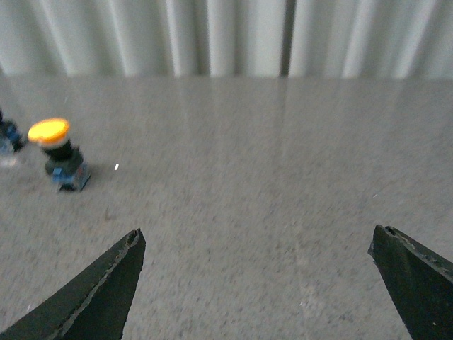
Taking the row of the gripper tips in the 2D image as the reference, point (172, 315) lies below it.
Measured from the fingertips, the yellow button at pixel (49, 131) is 265 mm away.
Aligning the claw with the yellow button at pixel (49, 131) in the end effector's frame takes 185 mm left and 34 mm down.
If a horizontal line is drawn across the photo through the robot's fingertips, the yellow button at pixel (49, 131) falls above it.
